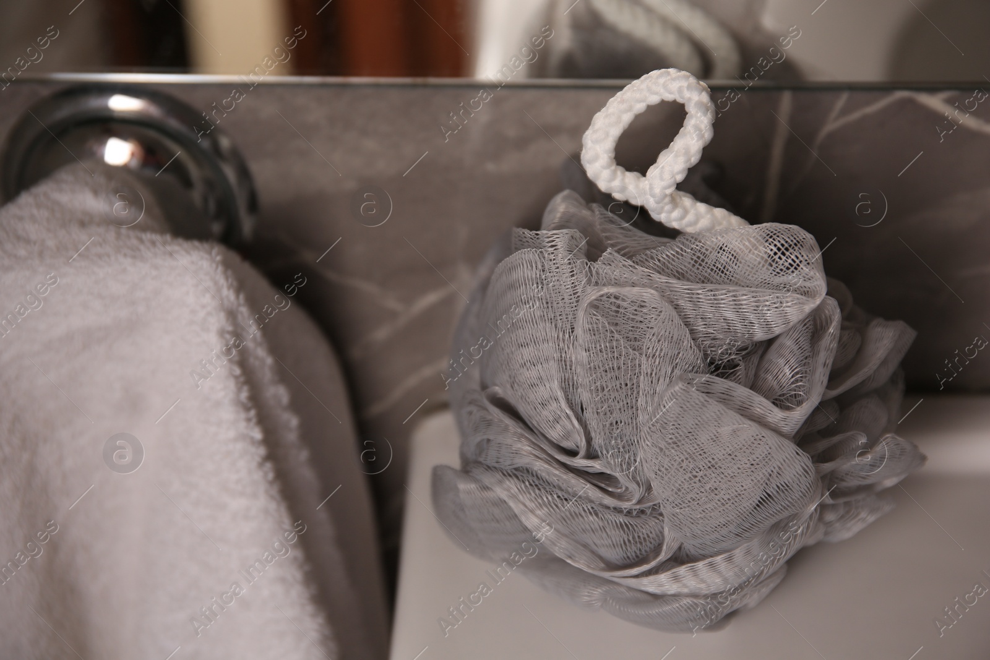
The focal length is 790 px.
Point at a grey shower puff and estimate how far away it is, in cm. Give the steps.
Pixel: (666, 412)
Edge pixels: (456, 417), (896, 409)
Size in pixels = √((896 - 456)² + (417 - 409)²) = 440 px
Real size ≈ 10.6 cm
Depth = focal length × real size / size in pixels = 790 × 10.6 / 440 = 19.0 cm
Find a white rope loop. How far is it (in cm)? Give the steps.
Pixel: (668, 159)
Edge pixels: (633, 82), (684, 231)
Size in pixels = √((684 - 633)² + (231 - 82)²) = 157 px
Real size ≈ 3.9 cm
Depth = focal length × real size / size in pixels = 790 × 3.9 / 157 = 19.6 cm
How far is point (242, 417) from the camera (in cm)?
22.1
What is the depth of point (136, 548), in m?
0.23
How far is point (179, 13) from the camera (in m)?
0.25
